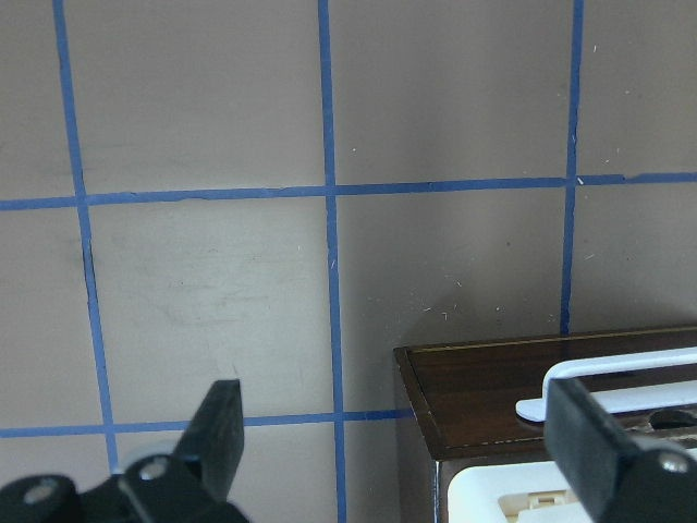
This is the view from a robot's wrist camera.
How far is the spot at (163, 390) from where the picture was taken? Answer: 20.5 in from the camera.
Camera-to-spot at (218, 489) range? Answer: That's 4.5 in.
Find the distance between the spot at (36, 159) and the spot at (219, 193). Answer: I'd say 6.8 in.
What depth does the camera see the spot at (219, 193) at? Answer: Approximately 19.4 in.
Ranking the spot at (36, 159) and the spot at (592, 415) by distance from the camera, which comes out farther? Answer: The spot at (36, 159) is deeper.
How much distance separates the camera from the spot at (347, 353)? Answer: Close to 20.6 in.
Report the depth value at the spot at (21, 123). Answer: Maybe 18.6 in.
